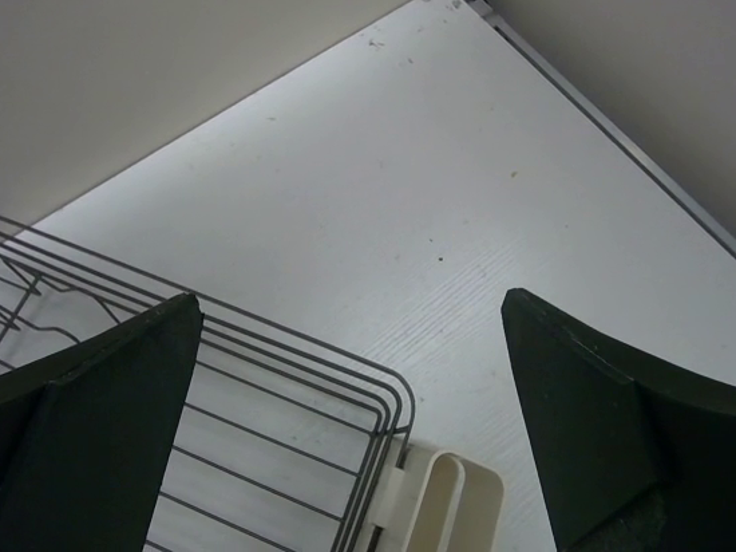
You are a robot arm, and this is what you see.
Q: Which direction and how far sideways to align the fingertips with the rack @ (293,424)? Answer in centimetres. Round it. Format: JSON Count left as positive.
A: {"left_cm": 5}
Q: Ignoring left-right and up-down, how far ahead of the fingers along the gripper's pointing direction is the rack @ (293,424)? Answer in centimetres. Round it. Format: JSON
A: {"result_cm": 7}
